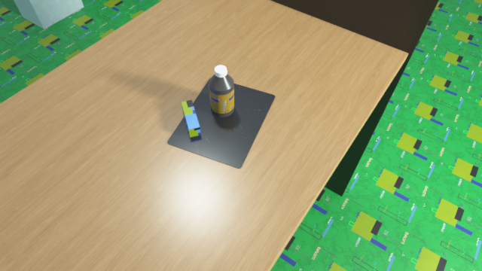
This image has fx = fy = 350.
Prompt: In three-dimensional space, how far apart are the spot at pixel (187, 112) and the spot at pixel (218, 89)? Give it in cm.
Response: 10.6 centimeters

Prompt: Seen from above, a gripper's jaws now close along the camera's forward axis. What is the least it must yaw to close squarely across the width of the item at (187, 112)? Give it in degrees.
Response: 73 degrees

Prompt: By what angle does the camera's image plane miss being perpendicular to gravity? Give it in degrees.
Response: 38 degrees

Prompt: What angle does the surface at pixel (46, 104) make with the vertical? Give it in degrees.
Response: 90 degrees

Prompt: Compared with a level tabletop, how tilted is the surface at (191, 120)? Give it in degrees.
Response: 0 degrees

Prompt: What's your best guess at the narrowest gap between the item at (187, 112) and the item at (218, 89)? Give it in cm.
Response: 4.5 centimeters

